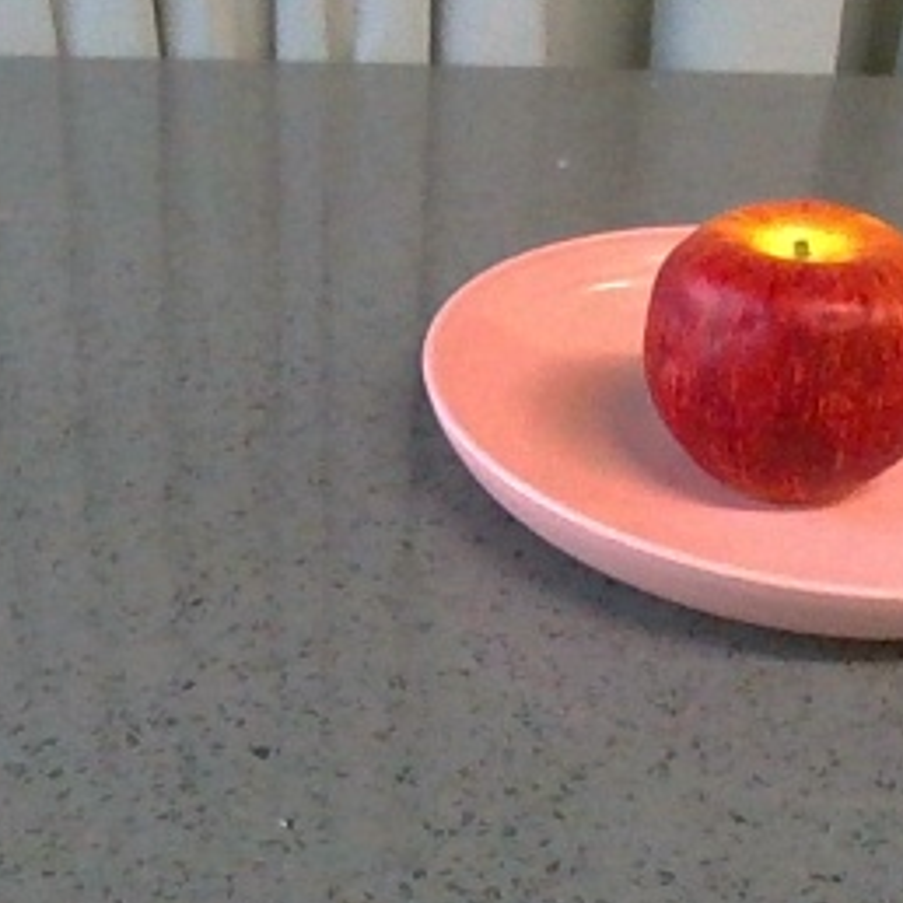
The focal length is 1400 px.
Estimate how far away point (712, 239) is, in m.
0.33
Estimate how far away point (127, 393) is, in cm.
40.4
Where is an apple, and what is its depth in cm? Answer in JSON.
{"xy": [796, 351], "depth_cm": 30.8}
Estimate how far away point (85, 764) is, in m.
0.27
